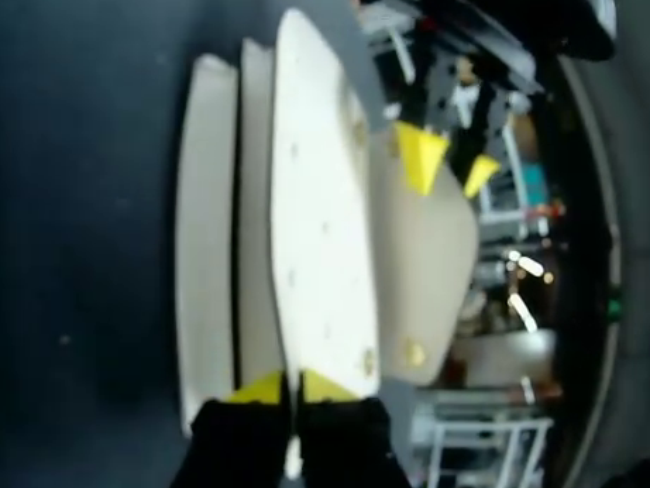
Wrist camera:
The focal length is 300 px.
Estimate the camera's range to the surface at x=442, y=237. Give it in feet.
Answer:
0.5
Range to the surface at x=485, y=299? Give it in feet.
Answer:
12.4
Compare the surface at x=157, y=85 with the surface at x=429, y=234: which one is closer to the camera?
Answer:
surface at x=157, y=85
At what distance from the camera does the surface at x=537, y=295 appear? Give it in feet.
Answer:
11.0
